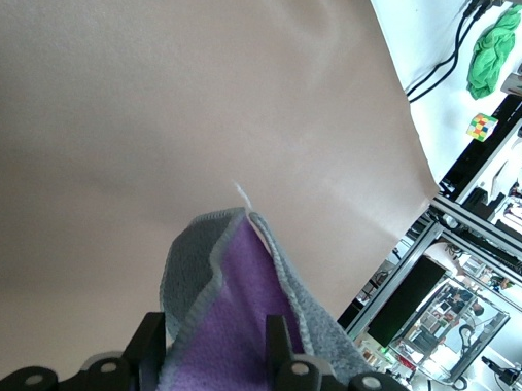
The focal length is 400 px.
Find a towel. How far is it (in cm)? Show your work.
Position in the image: (227, 280)
Edge pixels: (160, 380), (301, 280)
Apparent span = sqrt((301 - 160)^2 + (380 - 280)^2) = 173 px
Actual span: about 6.8 cm
Distance = focal length * actual span / apparent span = 400 * 6.8 / 173 = 15.7 cm
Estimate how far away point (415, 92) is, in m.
0.78
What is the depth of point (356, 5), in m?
0.51
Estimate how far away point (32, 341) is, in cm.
44.3
